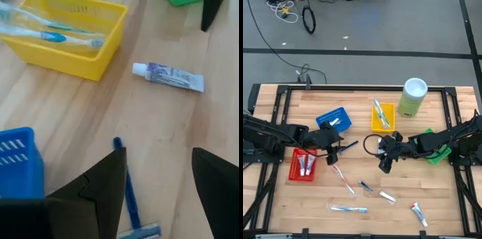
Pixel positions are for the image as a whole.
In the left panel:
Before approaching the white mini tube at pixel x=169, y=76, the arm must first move 3 centimetres to the right and 1 centimetre up.
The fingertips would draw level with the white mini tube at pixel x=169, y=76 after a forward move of 20 centimetres.
